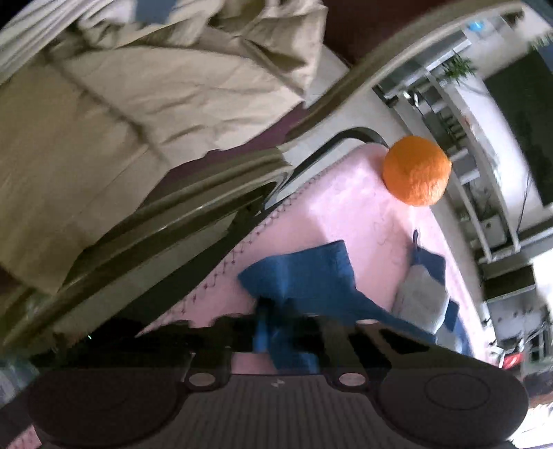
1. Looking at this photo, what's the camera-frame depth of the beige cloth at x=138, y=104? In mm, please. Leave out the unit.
90
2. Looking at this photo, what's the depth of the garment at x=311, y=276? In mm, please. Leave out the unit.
174
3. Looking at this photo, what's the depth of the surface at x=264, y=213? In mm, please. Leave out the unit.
193
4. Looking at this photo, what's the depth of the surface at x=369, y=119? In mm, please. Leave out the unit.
1393
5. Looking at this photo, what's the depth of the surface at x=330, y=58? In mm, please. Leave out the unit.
1486
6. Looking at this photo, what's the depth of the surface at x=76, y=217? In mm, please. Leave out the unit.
77
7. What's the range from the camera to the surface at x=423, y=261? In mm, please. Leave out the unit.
289
